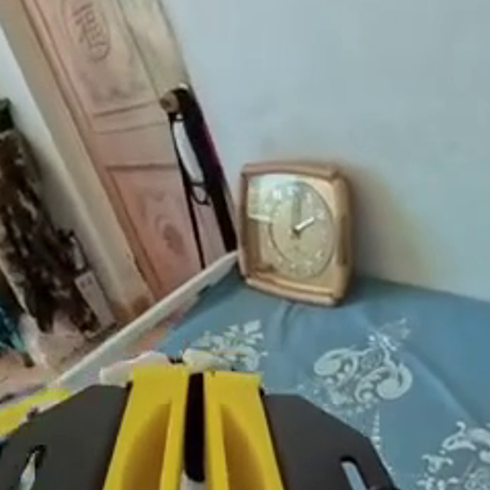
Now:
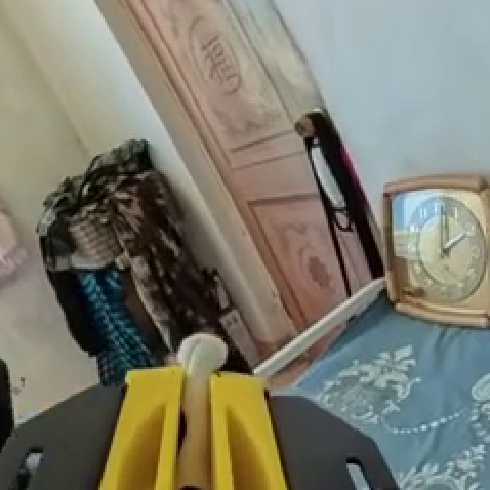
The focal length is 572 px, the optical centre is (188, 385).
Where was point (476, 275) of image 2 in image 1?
[324, 257]
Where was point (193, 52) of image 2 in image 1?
[64, 16]
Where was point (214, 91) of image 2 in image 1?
[81, 56]
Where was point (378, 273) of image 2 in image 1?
[231, 247]
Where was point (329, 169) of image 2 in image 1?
[190, 143]
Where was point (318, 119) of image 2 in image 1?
[183, 95]
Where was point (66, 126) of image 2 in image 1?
out of view
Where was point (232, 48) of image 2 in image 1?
[103, 16]
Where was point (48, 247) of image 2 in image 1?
out of view
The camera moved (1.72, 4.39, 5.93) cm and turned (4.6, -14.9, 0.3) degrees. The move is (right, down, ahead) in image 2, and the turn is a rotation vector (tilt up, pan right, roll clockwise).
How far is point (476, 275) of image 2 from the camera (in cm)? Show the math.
Match in image 1: (324, 257)
Lens distortion: too large to triangulate
Depth by eye ≈ 132.3 cm
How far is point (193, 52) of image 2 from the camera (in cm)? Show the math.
Match in image 1: (64, 16)
Lens distortion: too large to triangulate
Depth by eye ≈ 208.5 cm
